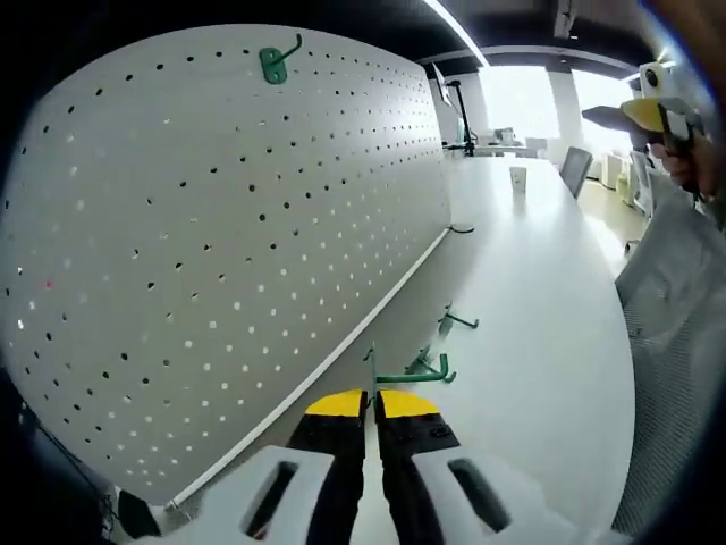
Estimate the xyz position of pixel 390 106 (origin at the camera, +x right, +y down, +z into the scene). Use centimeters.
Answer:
(3.3, -24.6, 27.8)

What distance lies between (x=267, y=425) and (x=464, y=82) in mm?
6238

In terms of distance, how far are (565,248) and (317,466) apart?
19.67 inches

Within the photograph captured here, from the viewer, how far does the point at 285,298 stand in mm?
208

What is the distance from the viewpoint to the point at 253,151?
0.506 feet

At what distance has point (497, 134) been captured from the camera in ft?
9.873

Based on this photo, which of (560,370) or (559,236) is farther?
(559,236)

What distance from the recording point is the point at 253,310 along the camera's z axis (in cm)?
18.3

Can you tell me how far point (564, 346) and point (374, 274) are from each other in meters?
0.254

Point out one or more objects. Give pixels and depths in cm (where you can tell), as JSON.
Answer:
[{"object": "white pegboard", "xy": [204, 250], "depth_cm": 14.2}, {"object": "white table", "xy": [545, 341], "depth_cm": 20.8}, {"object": "green hook", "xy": [411, 372]}]

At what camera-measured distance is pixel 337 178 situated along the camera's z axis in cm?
23.1

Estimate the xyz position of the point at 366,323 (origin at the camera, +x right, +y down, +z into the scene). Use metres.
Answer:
(-0.001, 0.058, 0.309)

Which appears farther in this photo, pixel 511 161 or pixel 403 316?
pixel 511 161

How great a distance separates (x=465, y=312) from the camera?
28.5 cm

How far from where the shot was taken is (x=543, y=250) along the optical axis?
0.355m

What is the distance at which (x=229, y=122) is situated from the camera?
0.427ft

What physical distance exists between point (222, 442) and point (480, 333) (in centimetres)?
30.1
